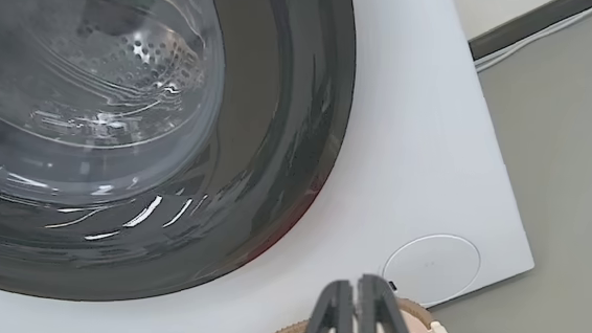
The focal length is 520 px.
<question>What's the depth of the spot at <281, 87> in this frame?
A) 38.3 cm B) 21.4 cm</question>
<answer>A) 38.3 cm</answer>
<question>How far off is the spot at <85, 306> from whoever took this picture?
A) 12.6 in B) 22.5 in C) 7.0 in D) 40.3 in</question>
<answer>B) 22.5 in</answer>
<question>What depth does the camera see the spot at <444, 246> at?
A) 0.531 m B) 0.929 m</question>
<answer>A) 0.531 m</answer>
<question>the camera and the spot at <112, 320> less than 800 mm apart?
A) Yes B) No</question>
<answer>A) Yes</answer>
